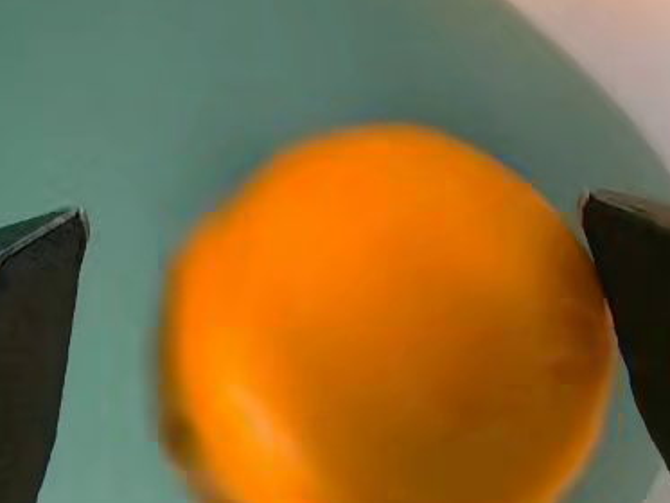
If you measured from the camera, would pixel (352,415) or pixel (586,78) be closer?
pixel (352,415)
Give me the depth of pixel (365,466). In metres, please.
0.086
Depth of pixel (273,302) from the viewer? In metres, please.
0.090
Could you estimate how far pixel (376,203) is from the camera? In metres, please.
0.095
